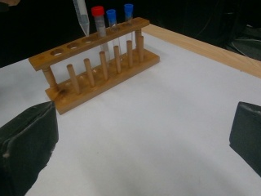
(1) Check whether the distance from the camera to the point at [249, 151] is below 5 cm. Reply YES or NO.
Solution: NO.
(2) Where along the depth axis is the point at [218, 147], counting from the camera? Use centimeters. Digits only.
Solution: 24.0
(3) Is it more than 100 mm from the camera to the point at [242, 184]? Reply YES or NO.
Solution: YES.
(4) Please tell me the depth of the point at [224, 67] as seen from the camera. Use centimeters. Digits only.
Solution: 37.2
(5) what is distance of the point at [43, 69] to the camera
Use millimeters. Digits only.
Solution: 286
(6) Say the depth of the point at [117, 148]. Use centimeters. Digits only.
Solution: 24.8
